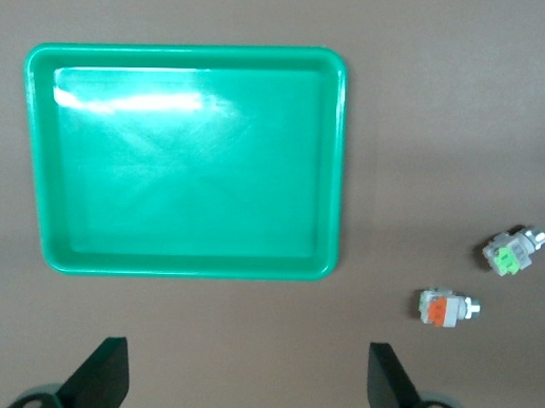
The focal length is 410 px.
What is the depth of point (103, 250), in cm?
48.7
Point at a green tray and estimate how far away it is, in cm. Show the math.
Location: (190, 161)
Edge pixels: (34, 160), (342, 163)
Span in the image = √((342 − 34)² + (163 − 160)²) = 308 px
Real span ≈ 33.3 cm
Distance from the camera = focal length × real span / span in the image = 410 × 33.3 / 308 = 44.3 cm
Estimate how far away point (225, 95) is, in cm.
44.8
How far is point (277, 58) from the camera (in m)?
0.42
